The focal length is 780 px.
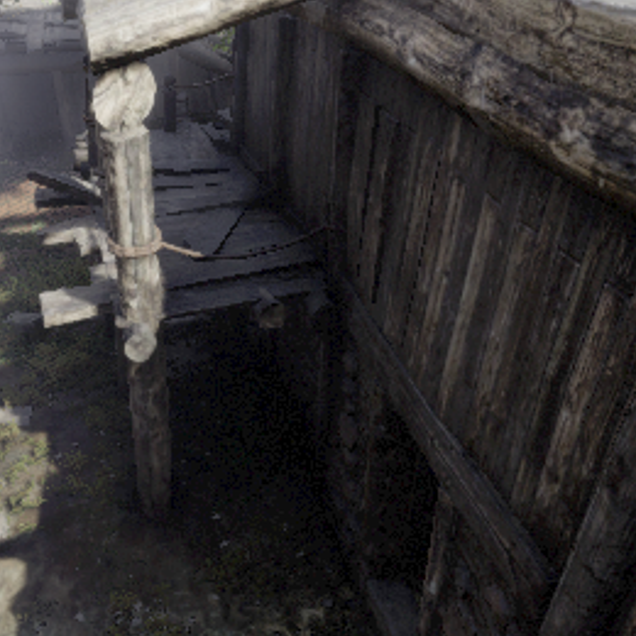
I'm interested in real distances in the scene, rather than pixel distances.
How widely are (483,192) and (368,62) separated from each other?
2.26m

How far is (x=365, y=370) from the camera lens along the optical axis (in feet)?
25.6

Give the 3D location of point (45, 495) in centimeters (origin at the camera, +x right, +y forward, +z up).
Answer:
(-349, 954, -227)

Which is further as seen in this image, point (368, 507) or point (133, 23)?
point (368, 507)

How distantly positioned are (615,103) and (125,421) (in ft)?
26.4

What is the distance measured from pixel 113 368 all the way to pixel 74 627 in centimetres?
469

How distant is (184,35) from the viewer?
22.9 ft

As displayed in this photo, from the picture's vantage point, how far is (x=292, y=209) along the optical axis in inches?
397

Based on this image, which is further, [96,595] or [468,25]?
[96,595]

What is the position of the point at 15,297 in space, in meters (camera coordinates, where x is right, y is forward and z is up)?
(-5.85, 15.13, 0.31)

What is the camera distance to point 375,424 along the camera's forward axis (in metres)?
7.37

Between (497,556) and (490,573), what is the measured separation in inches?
12.0

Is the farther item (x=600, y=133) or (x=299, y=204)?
(x=299, y=204)

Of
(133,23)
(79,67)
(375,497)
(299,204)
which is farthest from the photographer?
(79,67)

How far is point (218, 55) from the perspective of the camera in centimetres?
3002

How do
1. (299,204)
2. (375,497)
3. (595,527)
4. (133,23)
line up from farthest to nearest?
1. (299,204)
2. (375,497)
3. (133,23)
4. (595,527)

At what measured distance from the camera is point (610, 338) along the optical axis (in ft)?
13.8

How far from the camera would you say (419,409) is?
6.47 meters

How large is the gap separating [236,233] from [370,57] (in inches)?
127

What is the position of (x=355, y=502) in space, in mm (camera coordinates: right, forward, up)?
(405, 8312, -2032)

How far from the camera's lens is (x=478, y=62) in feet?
17.7

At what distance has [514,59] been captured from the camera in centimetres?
507

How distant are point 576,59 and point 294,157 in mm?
5512
